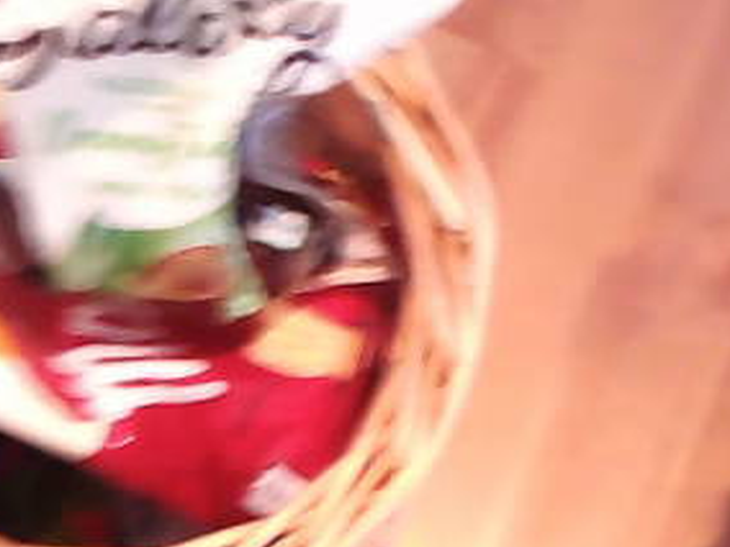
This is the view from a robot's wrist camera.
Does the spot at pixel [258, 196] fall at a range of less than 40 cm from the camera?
Yep.
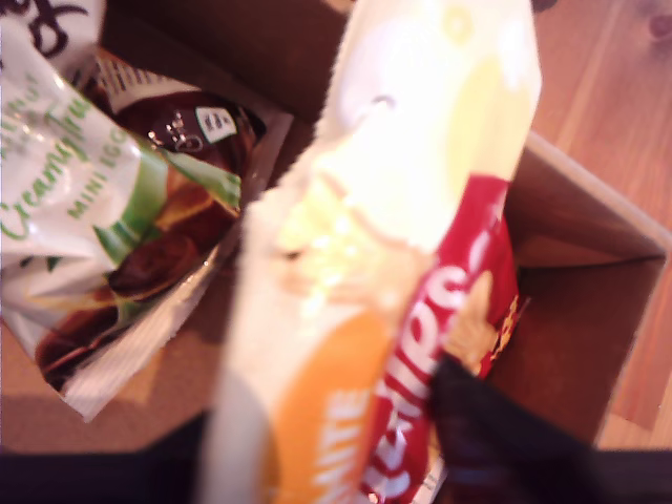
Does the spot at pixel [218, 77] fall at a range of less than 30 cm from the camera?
Yep.
